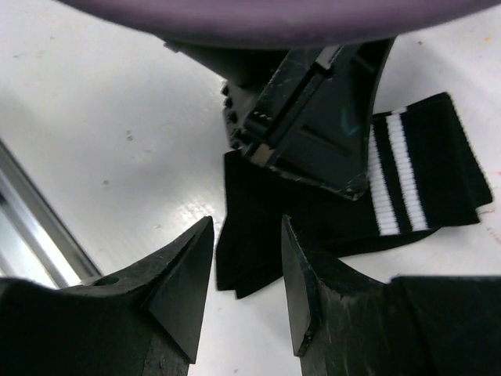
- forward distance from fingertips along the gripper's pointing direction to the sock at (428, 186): 38 millimeters.
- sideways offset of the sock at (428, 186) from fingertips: Right by 108 millimeters.
